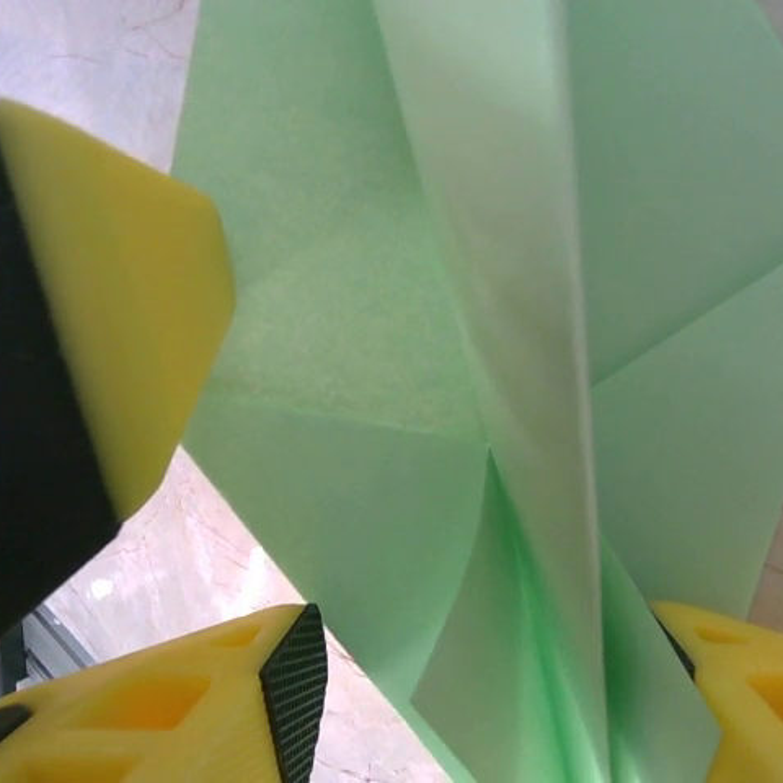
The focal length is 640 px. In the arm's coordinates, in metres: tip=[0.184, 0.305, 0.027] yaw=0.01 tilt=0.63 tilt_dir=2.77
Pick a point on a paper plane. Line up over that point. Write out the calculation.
Paper plane: at (669, 247)
Going straight down, the gripper lands at: (510, 602)
Gap right in the picture ~ 0.021 m
Gap up in the picture ~ 0.055 m
Picture right, in the arm's axes = (cos(yaw), sin(yaw)) = (cos(0.01), sin(0.01)) = (1.000, 0.010)
Picture up, in the arm's axes = (-sin(yaw), cos(yaw)) = (-0.010, 1.000)
Move = gap right * picture right + gap up * picture up = 0.021 * (1.000, 0.010) + 0.055 * (-0.010, 1.000) = (0.020, 0.055) m
Target = tip + move = (0.184, 0.305) + (0.020, 0.055) = (0.204, 0.360) m
Distance to move = sqrt(0.020**2 + 0.055**2) = 0.059 m
Lined up to begin with (within 0.02 m)? 0.059 >= 0.02, so no
